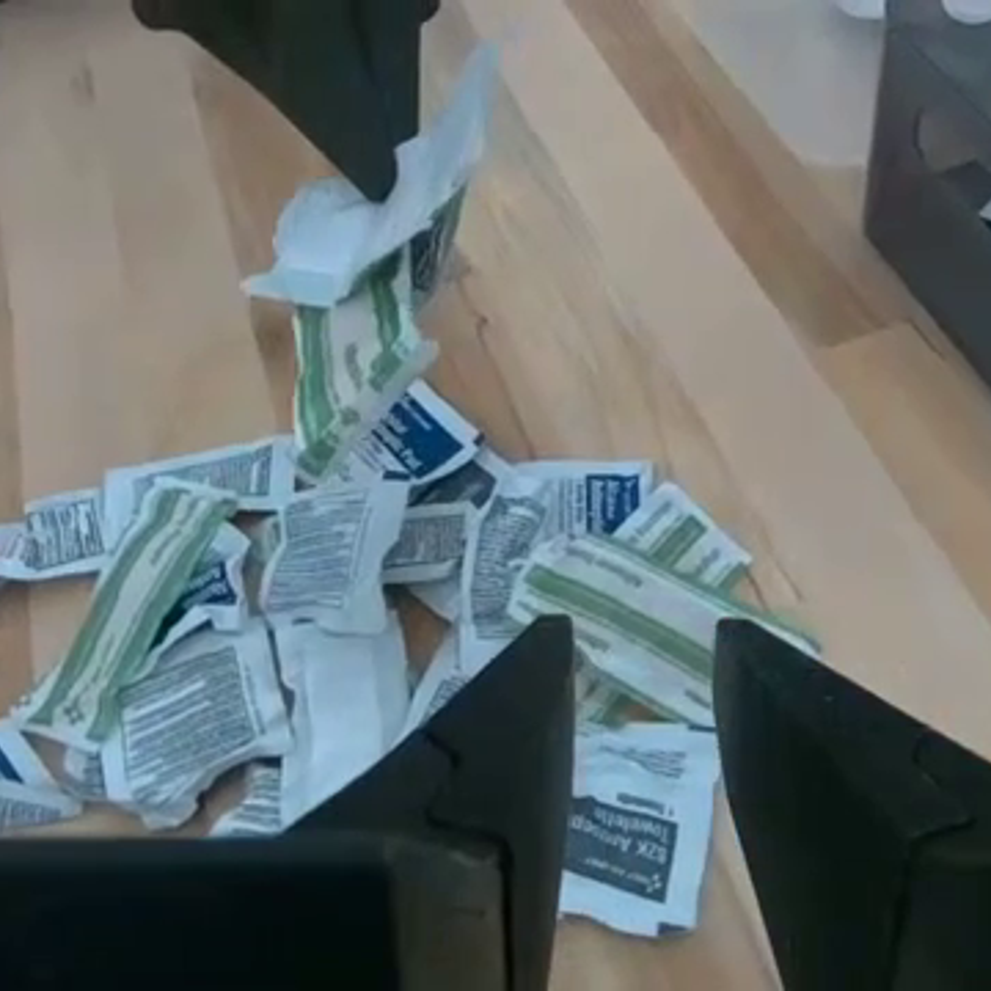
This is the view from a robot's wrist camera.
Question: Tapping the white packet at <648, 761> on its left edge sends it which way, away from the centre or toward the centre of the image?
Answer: away from the centre

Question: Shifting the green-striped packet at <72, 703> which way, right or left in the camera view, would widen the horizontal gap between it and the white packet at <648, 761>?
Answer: left

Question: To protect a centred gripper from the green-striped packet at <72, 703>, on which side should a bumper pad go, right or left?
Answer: left

